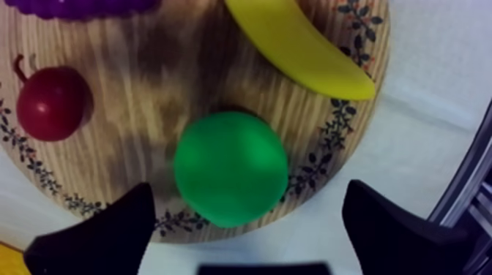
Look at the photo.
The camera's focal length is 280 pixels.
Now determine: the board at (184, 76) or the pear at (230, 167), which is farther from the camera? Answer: the board
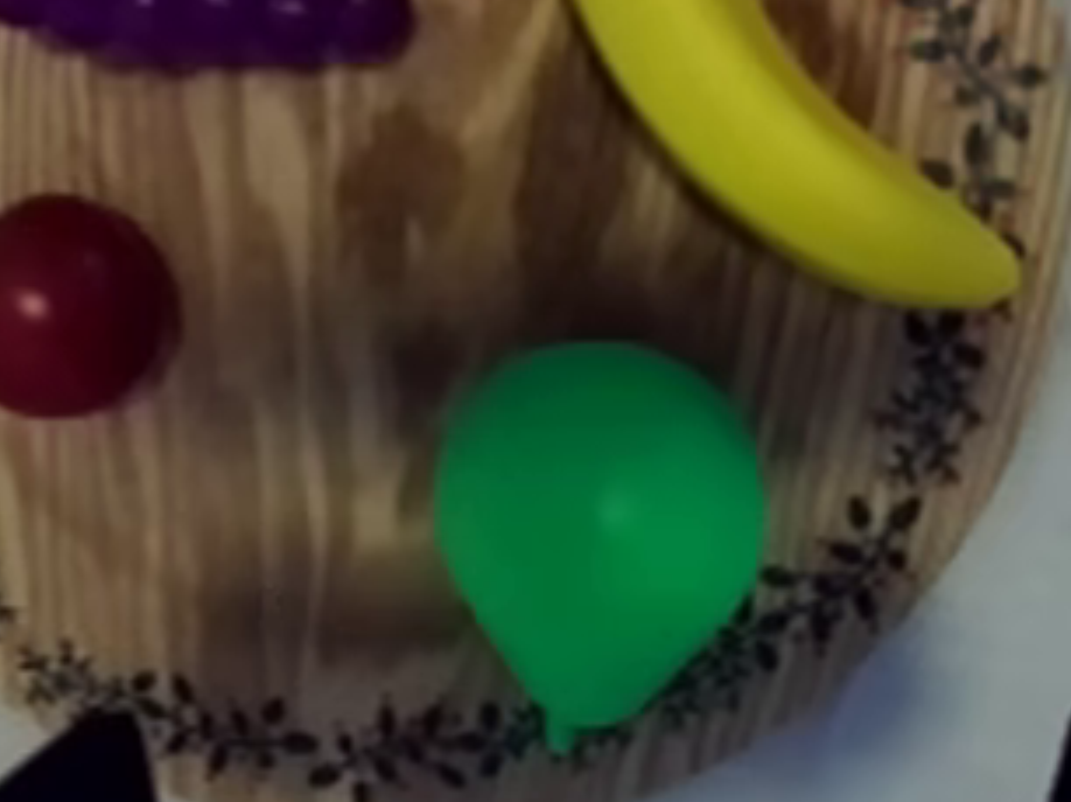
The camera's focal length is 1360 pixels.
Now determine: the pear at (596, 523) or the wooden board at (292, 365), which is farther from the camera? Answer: the wooden board
